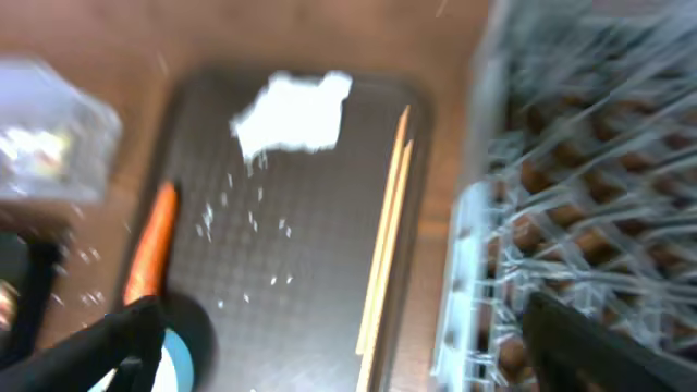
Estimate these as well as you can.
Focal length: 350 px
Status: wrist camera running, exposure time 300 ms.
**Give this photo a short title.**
Cluttered tray beside a wire basket

**Please compute the straight-line distance between the point at 174,57 and the point at 387,250.**
347 mm

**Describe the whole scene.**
A dark tray sits on a brown wooden surface, holding a few items and scattered white bits. A pale wire basket stands on the right, and a clear plastic item and a dark container are on the left. Dark gripper parts show at the bottom corners.

**Let me know the depth of the point at 387,250.**
341 mm

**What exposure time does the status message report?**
300 ms

**Depth to the point at 361,158, please.**
362 mm

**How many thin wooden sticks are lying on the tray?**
There are two thin wooden sticks.

